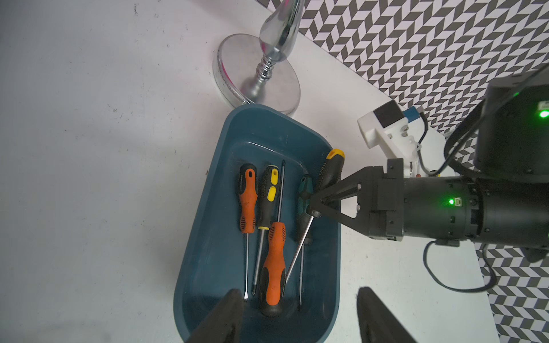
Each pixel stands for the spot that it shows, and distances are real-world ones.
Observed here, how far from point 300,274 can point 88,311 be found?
212 mm

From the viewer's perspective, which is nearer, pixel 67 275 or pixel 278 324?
pixel 67 275

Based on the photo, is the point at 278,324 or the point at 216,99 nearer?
the point at 278,324

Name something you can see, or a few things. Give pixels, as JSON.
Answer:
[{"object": "storage box", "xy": [205, 226]}]

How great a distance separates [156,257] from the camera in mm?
199

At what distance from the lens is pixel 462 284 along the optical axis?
0.500 meters

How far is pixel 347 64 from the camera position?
1.747 ft

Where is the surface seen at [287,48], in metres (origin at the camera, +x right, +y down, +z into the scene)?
(-0.004, -0.174, 0.261)

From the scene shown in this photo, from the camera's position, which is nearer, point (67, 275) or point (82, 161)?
point (67, 275)

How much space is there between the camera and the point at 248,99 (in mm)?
298

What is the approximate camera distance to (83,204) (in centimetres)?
18.6

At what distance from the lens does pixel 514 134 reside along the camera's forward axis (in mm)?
134

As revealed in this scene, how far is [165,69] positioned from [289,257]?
0.301m

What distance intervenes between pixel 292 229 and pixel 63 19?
1.205ft

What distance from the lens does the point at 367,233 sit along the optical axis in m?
0.186

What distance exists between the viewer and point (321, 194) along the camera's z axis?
0.235 m

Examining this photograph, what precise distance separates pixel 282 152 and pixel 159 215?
18.4 centimetres

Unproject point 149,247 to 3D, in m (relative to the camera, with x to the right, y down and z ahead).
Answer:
(-0.148, 0.062, 0.199)
